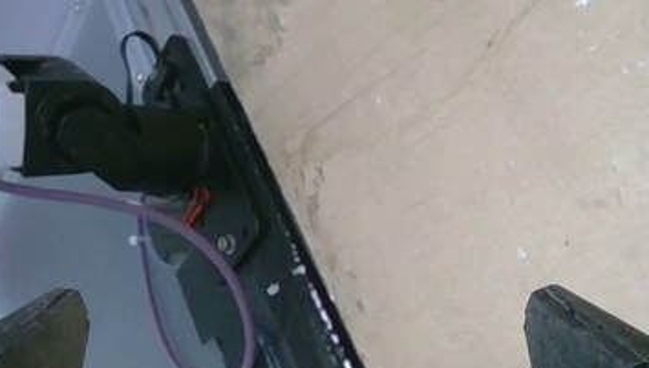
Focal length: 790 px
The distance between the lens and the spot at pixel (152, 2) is 0.668 m.
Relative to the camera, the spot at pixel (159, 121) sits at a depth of 0.550 m.
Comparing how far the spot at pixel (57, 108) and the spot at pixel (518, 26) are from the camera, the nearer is the spot at pixel (518, 26).
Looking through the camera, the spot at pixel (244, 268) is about 0.546 m away.
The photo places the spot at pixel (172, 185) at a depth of 0.561 m.
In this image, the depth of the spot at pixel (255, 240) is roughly 0.530 m.
